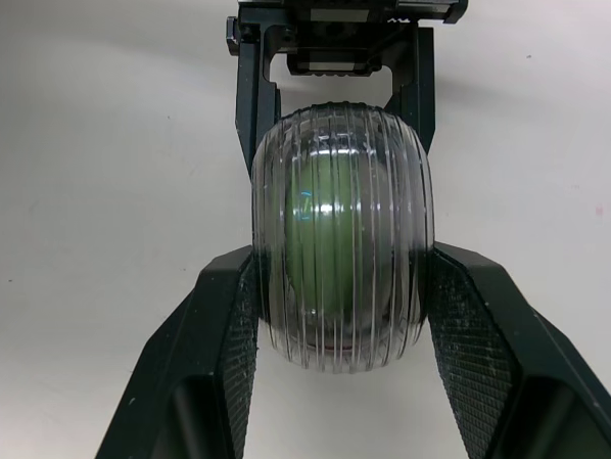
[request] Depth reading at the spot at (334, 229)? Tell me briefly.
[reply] I'd estimate 8.2 cm.
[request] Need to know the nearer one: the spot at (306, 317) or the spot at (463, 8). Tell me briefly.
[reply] That's the spot at (306, 317).
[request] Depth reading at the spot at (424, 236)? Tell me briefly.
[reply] 8.8 cm or so.
